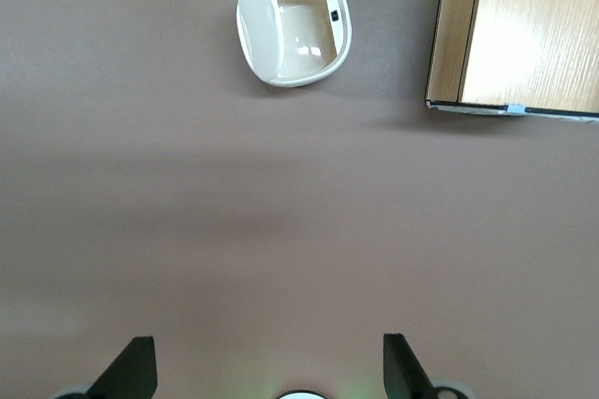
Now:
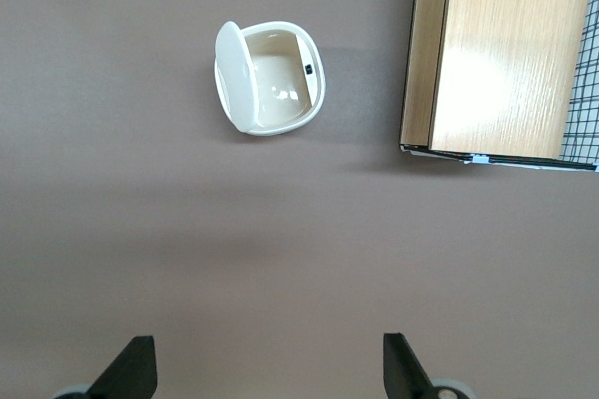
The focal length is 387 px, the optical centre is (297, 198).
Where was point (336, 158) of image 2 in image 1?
[359, 114]
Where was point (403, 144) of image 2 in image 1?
[429, 100]
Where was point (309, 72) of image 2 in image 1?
[335, 19]
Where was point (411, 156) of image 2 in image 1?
[438, 112]
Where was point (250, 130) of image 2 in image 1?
[272, 80]
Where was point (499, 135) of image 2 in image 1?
[535, 87]
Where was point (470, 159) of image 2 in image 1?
[505, 108]
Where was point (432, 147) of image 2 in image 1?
[462, 99]
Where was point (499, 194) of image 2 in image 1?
[527, 154]
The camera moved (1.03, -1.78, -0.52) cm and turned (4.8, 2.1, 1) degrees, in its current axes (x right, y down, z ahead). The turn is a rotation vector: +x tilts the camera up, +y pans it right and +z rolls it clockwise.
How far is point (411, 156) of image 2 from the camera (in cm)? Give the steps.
Same point in image 1: (438, 112)
Lens distortion: small
Without the rotation = (438, 112) rotated by (-4.8, -2.1, -1) degrees = (419, 144)
Shift in y = 144 - 156 = -12 px
Pixels from centre = 144 - 198 = -54 px
Depth = (focal length * move down - pixels from centre * move ahead) / shift = (387 * (-1.78) - (-54) * (-0.52)) / (-12) = (-688.86 - 28.08) / (-12) = -716.94 / (-12) = 59.7 cm
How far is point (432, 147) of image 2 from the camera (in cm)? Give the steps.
Same point in image 1: (462, 99)
Lens distortion: small
Without the rotation = (462, 99) rotated by (-4.8, -2.1, -1) degrees = (441, 131)
Shift in y = 131 - 147 = -16 px
Pixels from centre = 131 - 198 = -67 px
Depth = (focal length * move down - pixels from centre * move ahead) / shift = (387 * (-1.78) - (-67) * (-0.52)) / (-16) = (-688.86 - 34.84) / (-16) = -723.7 / (-16) = 45.2 cm
